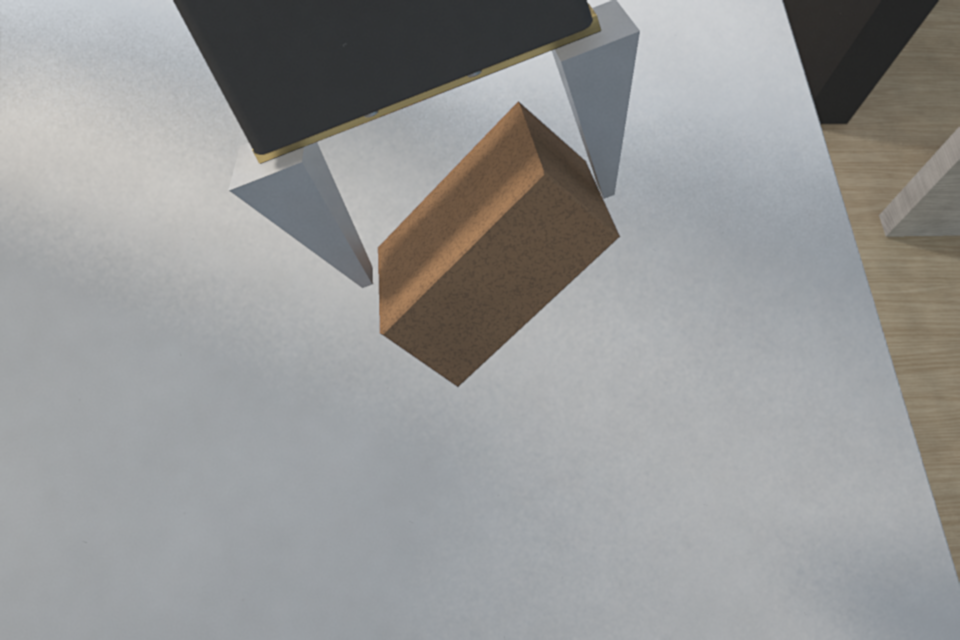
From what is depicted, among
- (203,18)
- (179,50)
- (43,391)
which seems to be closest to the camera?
(203,18)

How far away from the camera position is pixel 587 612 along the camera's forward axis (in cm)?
48.4

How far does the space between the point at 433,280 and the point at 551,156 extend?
57 millimetres

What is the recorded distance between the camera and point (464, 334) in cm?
33.8

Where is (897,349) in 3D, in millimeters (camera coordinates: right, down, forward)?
(679, 48, 1643)

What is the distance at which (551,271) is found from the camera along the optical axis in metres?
0.33

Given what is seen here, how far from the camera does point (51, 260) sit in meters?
0.53

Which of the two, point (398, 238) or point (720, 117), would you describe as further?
point (720, 117)

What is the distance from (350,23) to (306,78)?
0.070 ft

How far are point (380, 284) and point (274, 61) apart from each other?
0.308 ft

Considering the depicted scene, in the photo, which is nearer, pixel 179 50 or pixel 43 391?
pixel 43 391

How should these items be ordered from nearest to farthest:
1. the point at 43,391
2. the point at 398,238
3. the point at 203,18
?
the point at 203,18 < the point at 398,238 < the point at 43,391

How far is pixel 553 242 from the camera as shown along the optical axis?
12.69 inches

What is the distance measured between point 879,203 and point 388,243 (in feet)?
5.21

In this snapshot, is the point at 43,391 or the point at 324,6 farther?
the point at 43,391

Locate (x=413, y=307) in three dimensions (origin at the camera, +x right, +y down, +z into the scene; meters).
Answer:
(-0.022, -0.004, 0.330)

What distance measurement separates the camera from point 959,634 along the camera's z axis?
0.51m

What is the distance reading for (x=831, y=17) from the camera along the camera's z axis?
170.1 cm

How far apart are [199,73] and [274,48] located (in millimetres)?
325

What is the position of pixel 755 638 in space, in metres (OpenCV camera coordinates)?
(0.134, 0.154, 0.489)

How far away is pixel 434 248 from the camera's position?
0.34 metres

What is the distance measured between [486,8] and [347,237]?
0.297 feet

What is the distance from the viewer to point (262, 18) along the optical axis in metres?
0.29
